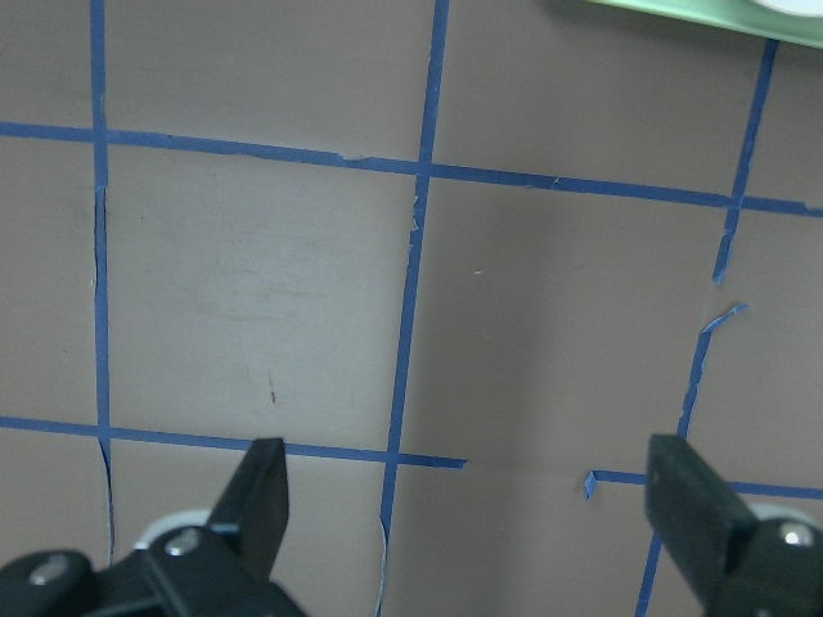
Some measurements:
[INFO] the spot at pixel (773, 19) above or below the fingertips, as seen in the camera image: above
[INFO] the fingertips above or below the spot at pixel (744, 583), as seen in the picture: above
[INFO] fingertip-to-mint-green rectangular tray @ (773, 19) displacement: 9.0 inches to the right, 7.2 inches up and 12.3 inches forward
